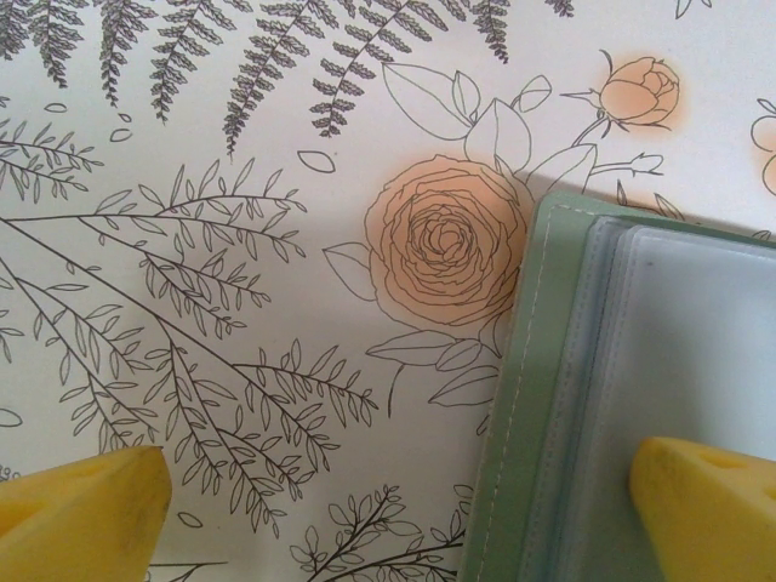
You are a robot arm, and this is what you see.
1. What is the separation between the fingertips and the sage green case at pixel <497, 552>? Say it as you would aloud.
Three centimetres
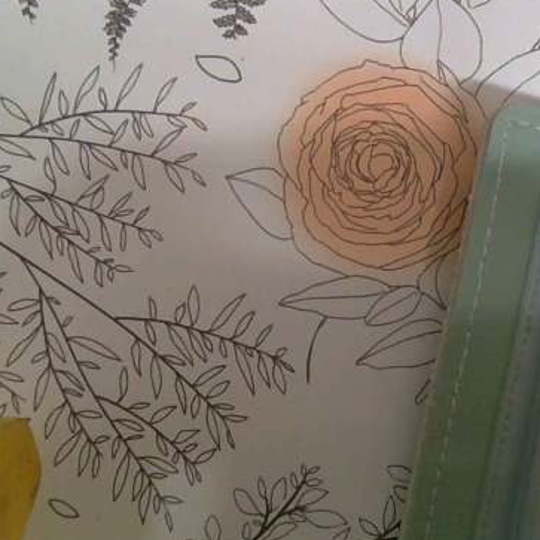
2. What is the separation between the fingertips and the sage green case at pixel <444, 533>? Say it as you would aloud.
Three centimetres
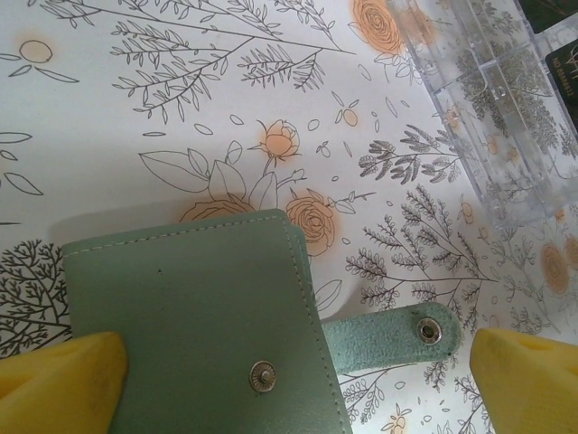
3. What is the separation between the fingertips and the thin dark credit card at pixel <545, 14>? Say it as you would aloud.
Twenty-five centimetres
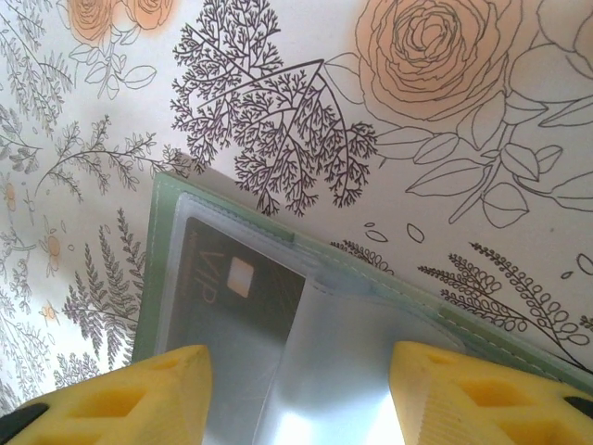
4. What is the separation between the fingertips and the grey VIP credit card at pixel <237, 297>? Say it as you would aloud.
Three centimetres
